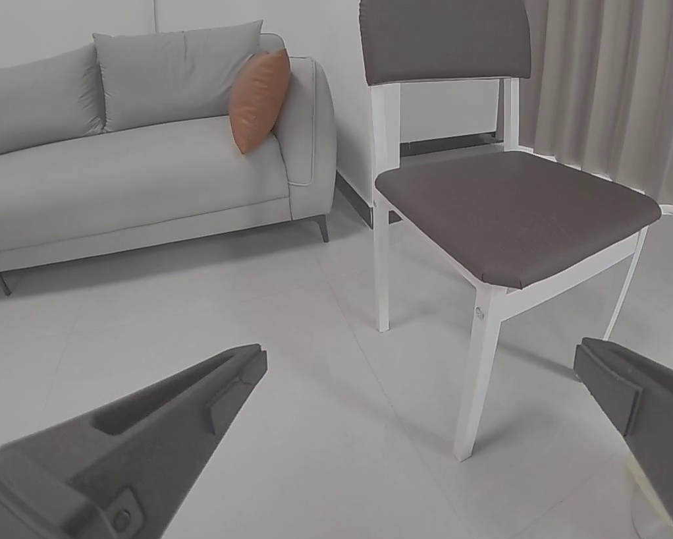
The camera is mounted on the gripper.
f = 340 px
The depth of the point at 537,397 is 25.7 inches.
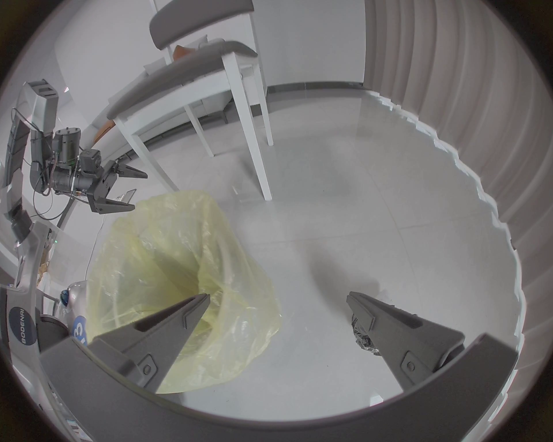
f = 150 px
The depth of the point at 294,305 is 12.9 inches.
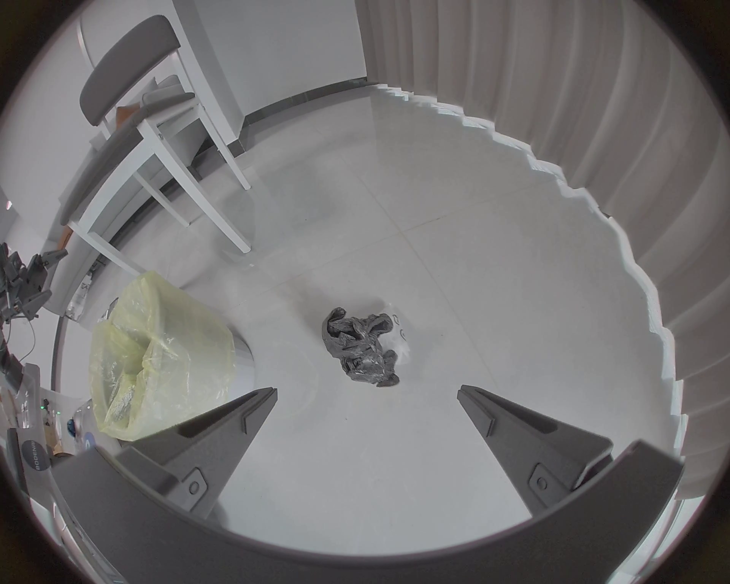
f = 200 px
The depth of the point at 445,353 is 13.4 inches.
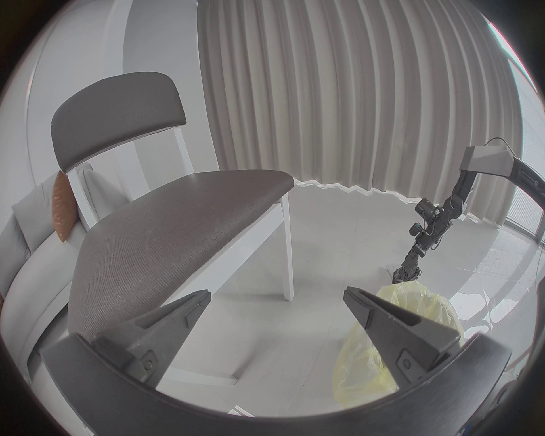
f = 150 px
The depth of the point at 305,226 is 35.1 inches.
